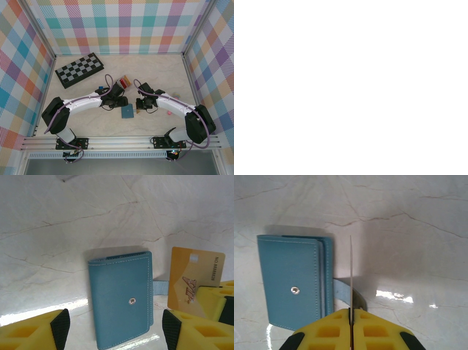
Operator: The wallet @ <292, 288> right of the gripper?
(A) Yes
(B) No
Robot: B
Operator: How far into the scene is the wallet @ <292, 288>, counting from the camera?
(A) 145mm
(B) 103mm
(C) 285mm
(D) 203mm
Robot: A
